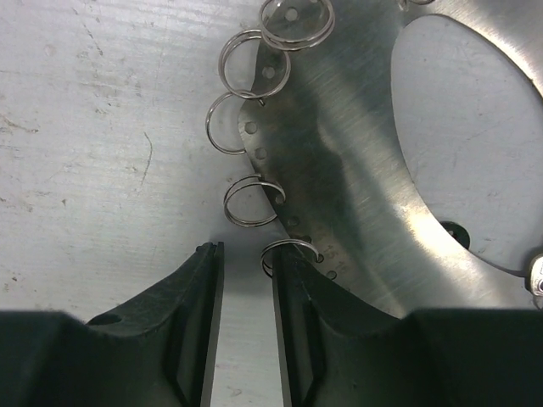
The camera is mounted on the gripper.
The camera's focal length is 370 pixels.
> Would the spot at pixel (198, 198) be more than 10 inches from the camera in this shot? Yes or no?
no
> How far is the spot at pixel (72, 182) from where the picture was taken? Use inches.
5.3
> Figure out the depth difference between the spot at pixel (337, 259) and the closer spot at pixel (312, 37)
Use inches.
1.1
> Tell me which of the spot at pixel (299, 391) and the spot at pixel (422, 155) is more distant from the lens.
spot at pixel (422, 155)
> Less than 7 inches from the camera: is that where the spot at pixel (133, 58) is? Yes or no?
yes
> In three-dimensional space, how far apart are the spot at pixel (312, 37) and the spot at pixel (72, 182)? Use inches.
4.0
